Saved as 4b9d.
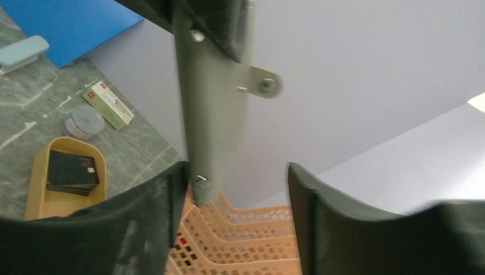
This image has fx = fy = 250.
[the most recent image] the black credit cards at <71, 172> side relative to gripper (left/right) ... left
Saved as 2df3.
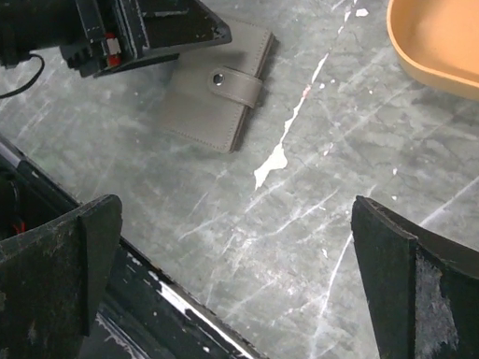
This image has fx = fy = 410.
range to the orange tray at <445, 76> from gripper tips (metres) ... 0.154
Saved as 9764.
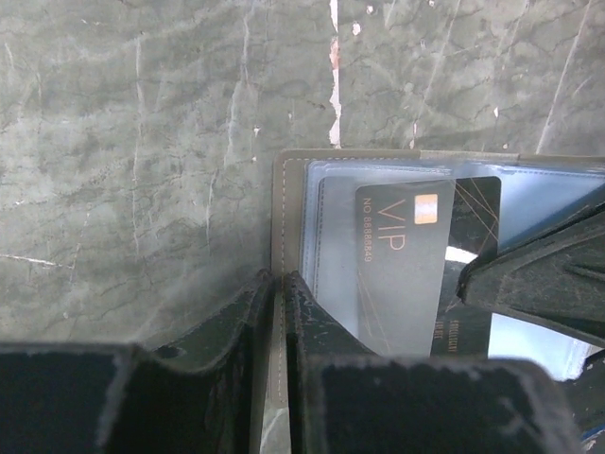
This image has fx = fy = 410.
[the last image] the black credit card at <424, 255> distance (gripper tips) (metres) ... 0.058
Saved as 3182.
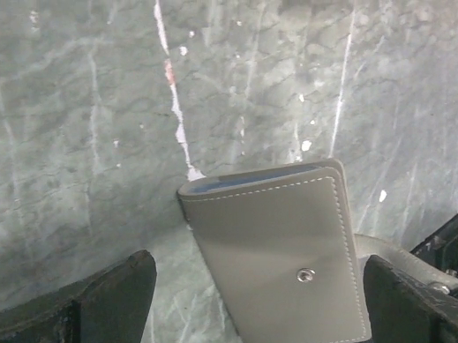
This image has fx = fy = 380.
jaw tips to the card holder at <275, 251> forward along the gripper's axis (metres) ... 0.021
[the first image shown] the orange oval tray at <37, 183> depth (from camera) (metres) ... 0.358
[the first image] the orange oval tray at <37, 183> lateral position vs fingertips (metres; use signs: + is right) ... -0.300
